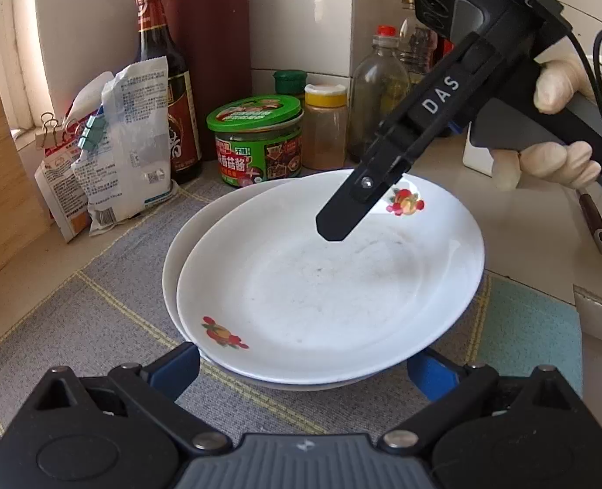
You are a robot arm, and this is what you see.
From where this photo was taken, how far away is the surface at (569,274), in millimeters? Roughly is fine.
243mm
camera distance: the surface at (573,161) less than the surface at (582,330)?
yes
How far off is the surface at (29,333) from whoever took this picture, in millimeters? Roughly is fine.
191mm
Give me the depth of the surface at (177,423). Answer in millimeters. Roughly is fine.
62mm
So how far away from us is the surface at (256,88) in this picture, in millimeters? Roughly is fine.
413mm
